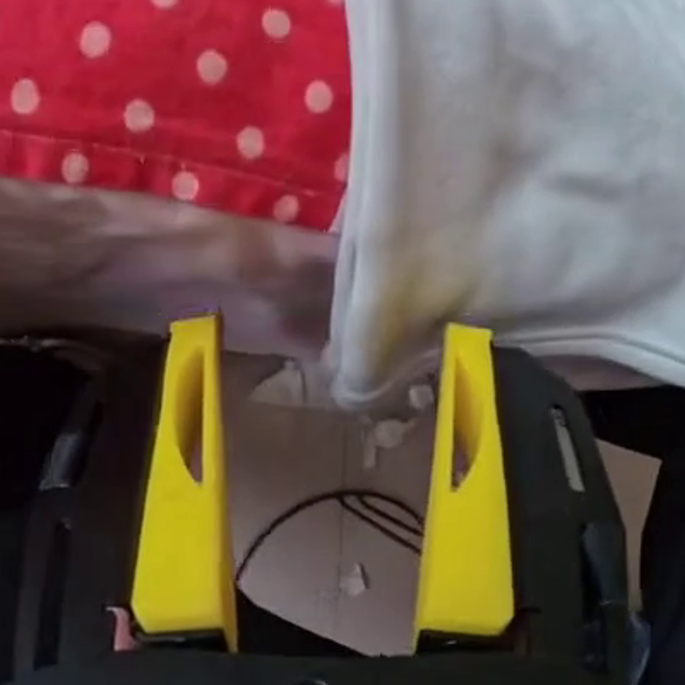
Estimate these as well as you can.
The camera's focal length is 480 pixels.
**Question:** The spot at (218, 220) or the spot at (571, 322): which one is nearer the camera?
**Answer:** The spot at (218, 220)

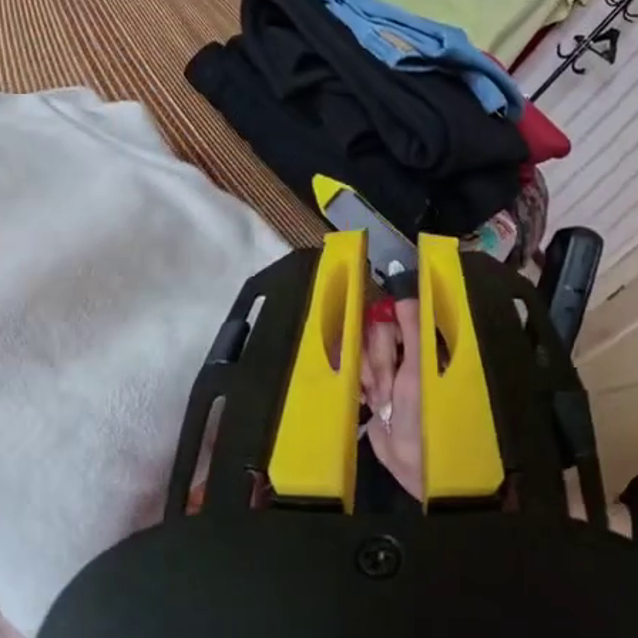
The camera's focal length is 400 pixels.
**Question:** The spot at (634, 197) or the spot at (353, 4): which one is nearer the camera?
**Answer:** The spot at (353, 4)

